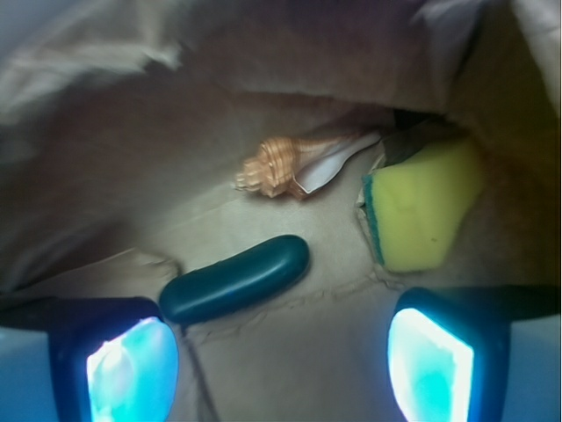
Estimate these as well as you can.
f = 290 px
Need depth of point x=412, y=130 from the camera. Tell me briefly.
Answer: The depth of point x=412, y=130 is 14.7 cm.
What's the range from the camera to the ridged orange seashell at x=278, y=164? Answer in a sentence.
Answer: From the lens, the ridged orange seashell at x=278, y=164 is about 13.1 cm away.
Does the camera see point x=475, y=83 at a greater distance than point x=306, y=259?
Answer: nope
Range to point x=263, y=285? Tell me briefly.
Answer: The camera is separated from point x=263, y=285 by 13.0 cm.
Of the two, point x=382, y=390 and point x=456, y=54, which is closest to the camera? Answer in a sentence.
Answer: In this photo, of point x=382, y=390 and point x=456, y=54, the one closer to the camera is point x=456, y=54.
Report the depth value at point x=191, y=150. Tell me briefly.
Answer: The scene depth at point x=191, y=150 is 14.5 cm.
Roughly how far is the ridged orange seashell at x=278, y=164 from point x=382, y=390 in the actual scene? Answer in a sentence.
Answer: A string stretched from the ridged orange seashell at x=278, y=164 to point x=382, y=390 would measure 12.0 cm.
